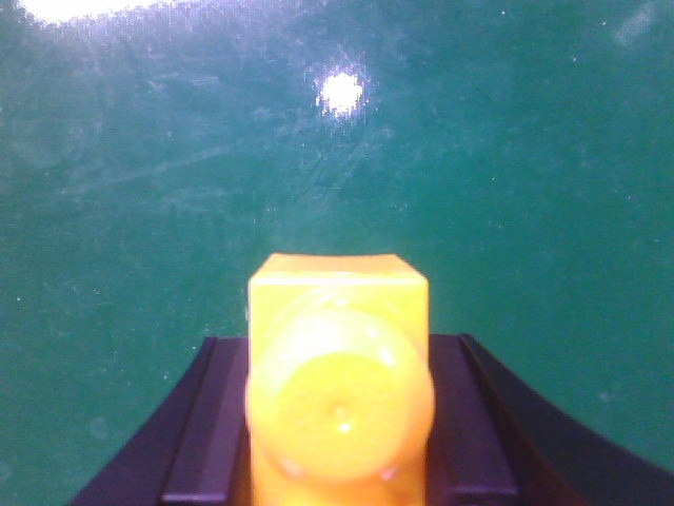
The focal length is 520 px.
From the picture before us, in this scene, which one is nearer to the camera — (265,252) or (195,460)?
(195,460)

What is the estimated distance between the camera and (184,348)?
227mm

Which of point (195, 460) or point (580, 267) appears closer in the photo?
point (195, 460)

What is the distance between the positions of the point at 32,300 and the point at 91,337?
0.030 metres

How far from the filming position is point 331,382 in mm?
77

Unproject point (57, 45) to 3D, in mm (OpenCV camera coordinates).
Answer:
(-124, -85, 235)

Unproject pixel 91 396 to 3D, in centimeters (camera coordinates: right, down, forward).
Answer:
(-10.4, 6.8, 22.3)

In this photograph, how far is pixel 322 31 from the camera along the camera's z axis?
9.41 inches

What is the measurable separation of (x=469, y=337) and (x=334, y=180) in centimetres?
13.4

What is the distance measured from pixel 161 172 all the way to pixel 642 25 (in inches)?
9.10

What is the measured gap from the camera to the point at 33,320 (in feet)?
0.737

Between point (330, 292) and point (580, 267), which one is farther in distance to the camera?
point (580, 267)

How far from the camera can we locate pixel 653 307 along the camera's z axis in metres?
0.234

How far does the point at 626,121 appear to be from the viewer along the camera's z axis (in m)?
0.240

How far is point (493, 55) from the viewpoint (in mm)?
240

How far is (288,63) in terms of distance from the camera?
0.237m

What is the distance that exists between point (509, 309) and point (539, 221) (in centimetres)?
4.2

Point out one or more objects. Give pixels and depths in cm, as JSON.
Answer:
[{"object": "yellow block", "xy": [338, 369], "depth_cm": 7.8}]
